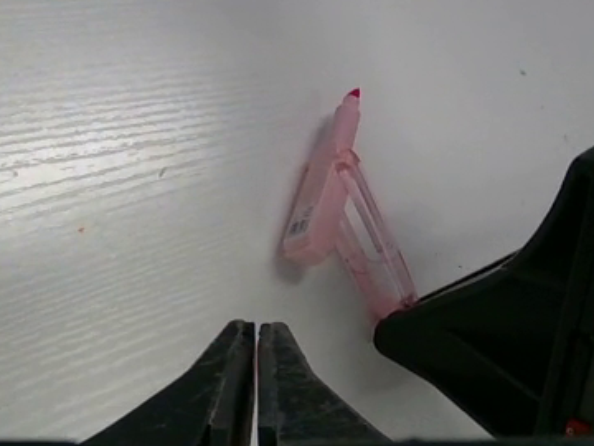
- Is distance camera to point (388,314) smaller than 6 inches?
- Nope.
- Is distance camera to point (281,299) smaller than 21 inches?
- Yep.
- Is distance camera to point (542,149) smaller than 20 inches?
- Yep.
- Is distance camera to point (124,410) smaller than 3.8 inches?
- Nope.
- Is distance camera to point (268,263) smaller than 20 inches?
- Yep.
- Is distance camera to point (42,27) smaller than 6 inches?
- Nope.
